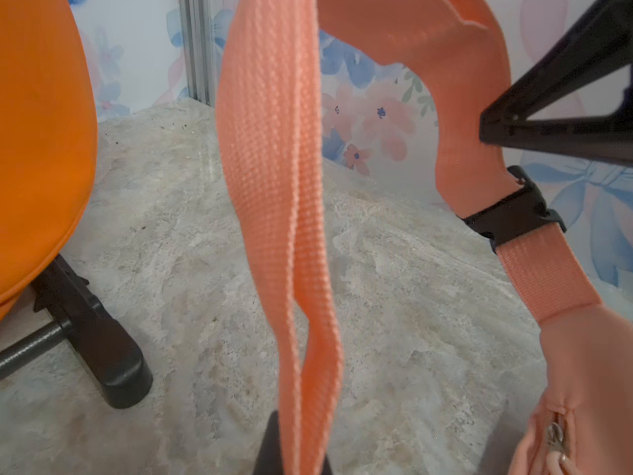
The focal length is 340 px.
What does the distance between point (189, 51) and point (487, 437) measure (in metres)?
0.622

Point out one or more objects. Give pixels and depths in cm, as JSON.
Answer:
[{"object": "black plastic buckle", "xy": [513, 212], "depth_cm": 20.4}]

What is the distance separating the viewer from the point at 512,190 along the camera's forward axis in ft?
0.652

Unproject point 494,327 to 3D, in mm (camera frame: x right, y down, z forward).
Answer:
(144, 68, 291)

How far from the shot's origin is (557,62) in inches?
5.91

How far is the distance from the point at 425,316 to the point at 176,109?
459 millimetres

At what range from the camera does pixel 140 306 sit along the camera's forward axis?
9.92 inches

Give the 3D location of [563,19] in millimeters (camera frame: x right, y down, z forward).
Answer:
(222, -185, 321)

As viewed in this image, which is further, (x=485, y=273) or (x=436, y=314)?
(x=485, y=273)

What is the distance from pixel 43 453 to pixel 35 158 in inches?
6.01

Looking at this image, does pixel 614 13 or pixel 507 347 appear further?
pixel 507 347

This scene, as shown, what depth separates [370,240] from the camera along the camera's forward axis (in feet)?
1.151

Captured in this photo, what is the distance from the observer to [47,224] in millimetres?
189

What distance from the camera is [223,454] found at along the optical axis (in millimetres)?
192

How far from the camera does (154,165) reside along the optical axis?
0.394 m

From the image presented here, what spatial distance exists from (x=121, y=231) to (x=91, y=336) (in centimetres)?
12.9

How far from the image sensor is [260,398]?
217 mm

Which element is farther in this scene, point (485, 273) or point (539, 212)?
point (485, 273)
